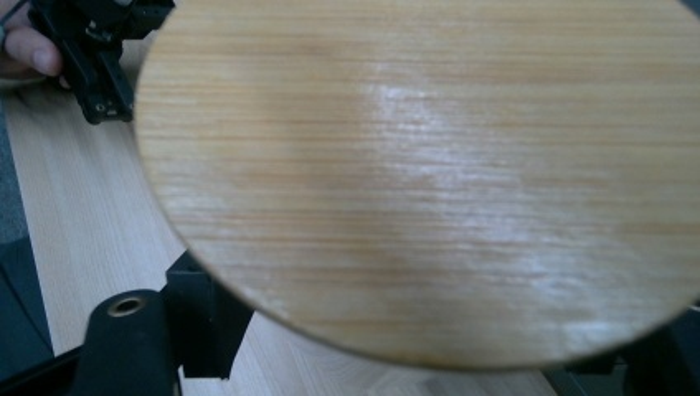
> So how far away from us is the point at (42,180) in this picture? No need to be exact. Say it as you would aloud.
Twenty-nine centimetres.
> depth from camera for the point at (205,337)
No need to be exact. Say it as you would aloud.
Eight centimetres.
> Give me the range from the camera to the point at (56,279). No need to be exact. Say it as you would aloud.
Twenty-five centimetres.
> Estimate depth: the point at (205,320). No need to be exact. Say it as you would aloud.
Eight centimetres.
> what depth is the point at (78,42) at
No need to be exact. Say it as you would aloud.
Twenty-six centimetres.
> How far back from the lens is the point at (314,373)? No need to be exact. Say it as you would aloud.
Twenty-three centimetres.
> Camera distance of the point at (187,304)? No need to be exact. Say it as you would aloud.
Eight centimetres.
